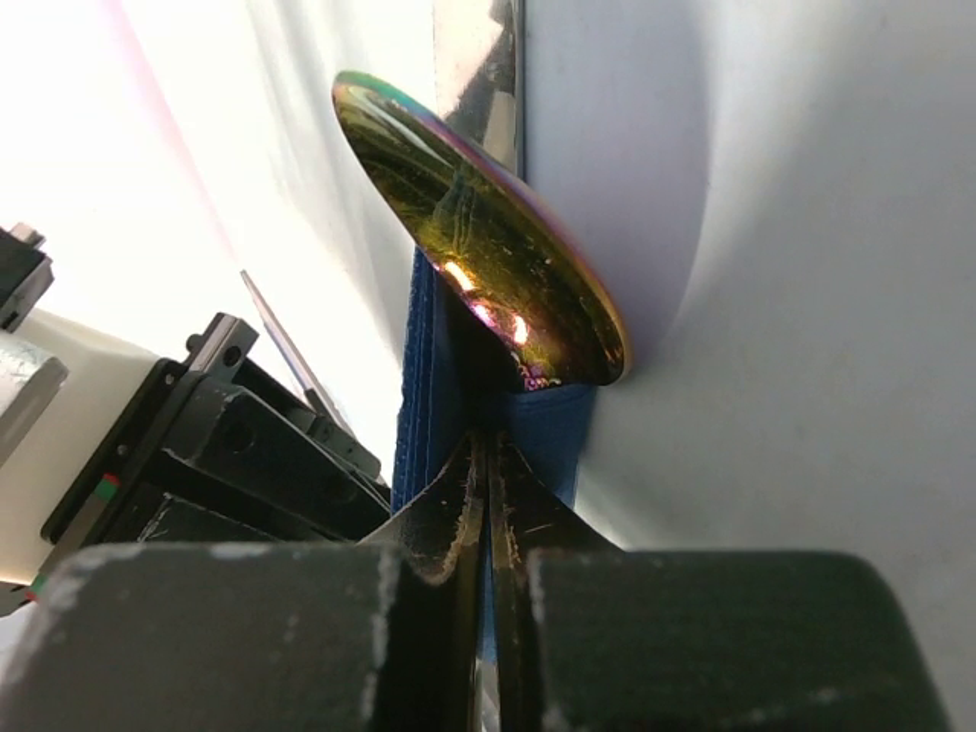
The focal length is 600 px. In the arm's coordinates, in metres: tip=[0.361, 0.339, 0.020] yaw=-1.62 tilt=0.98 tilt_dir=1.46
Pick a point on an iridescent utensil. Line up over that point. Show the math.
Iridescent utensil: pixel (485, 232)
Spot straight below the gripper: (525, 418)
Error right in the picture ≈ 0.014 m (measured parallel to the ground, though from here the point appears left of the landing spot)
Error up in the picture ≈ 0.073 m
Picture right, in the arm's axes = (cos(yaw), sin(yaw)) = (cos(-1.62), sin(-1.62)) = (-0.049, -0.999)
Picture up, in the arm's axes = (-sin(yaw), cos(yaw)) = (0.999, -0.049)
Move = error right * picture right + error up * picture up = 0.014 * (-0.049, -0.999) + 0.073 * (0.999, -0.049) = (0.072, -0.018) m
Target = tip + move = (0.361, 0.339) + (0.072, -0.018) = (0.433, 0.321) m
Distance to move = sqrt(0.072^2 + (-0.018)^2) = 0.074 m
Lined up to begin with (within 0.02 m)? 0.074 >= 0.02, so no
